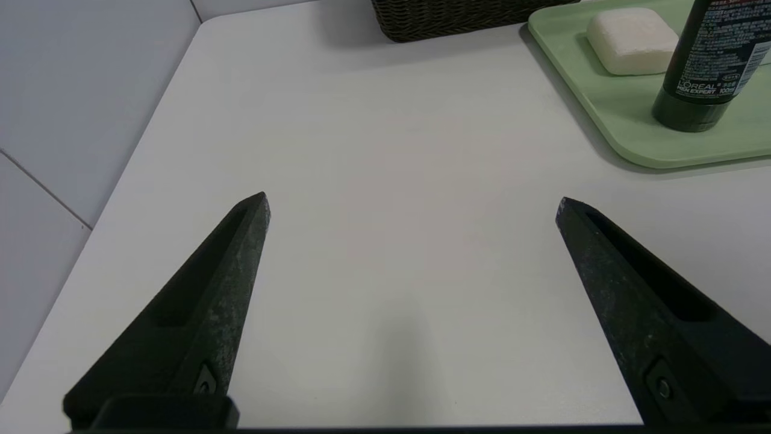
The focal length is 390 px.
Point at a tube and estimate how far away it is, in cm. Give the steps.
Pixel: (724, 44)
Endpoints: (677, 46), (750, 76)
Size in the image = √((750 − 677)² + (76 − 46)²) = 79 px
True size ≈ 5.3 cm
Depth = focal length × true size ÷ size in the image = 390 × 5.3 ÷ 79 = 26.2 cm
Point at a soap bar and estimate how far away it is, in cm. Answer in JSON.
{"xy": [633, 40], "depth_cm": 35.1}
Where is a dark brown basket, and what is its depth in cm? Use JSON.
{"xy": [413, 20], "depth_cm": 43.2}
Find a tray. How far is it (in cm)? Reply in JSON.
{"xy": [617, 97], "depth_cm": 34.4}
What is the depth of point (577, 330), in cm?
21.8
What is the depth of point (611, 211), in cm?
26.8
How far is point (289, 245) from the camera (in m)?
0.284
